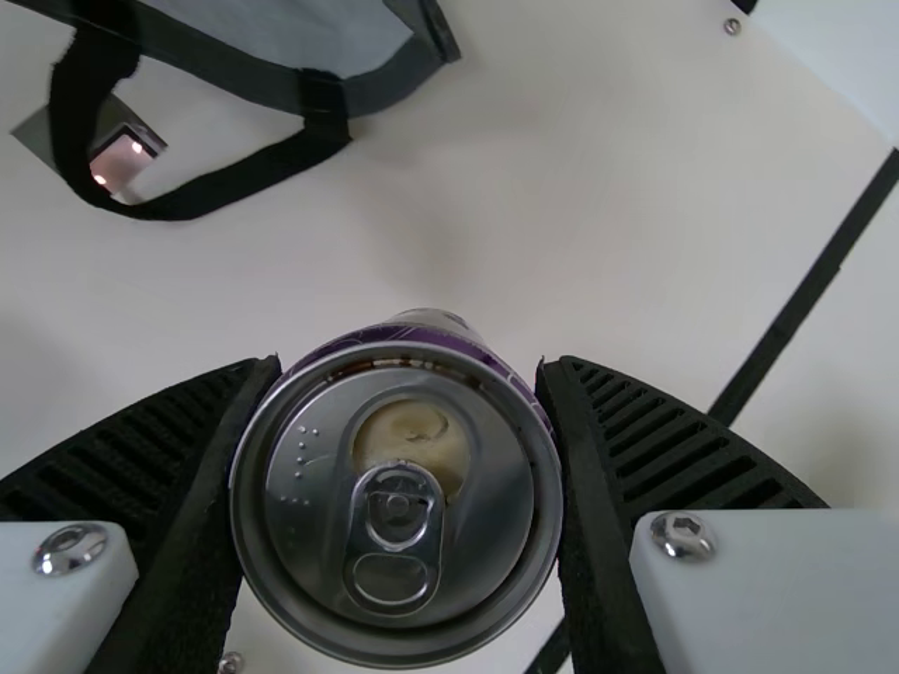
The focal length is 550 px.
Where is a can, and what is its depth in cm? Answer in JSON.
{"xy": [395, 485], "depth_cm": 8.7}
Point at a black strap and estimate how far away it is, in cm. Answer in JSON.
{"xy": [319, 143], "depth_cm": 35.1}
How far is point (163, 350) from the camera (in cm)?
32.9
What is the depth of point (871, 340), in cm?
40.6
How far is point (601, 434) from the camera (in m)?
0.09
